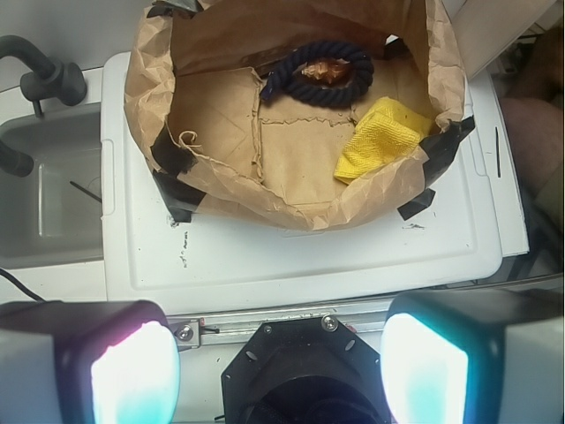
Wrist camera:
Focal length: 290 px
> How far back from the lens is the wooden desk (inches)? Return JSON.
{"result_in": null}
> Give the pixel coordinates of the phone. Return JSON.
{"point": null}
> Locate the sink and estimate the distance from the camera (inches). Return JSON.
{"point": [44, 186], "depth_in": 15.5}
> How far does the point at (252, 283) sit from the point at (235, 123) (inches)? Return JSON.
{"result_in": 6.4}
